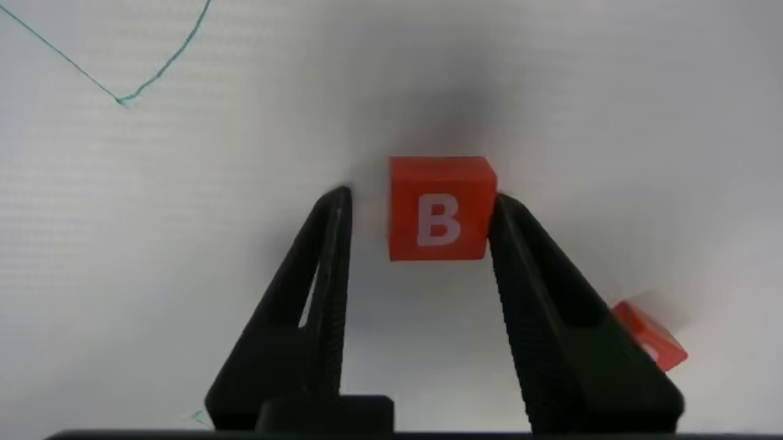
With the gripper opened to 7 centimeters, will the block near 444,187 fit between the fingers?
yes
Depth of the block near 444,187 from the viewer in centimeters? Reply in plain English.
About 11.0 centimeters.
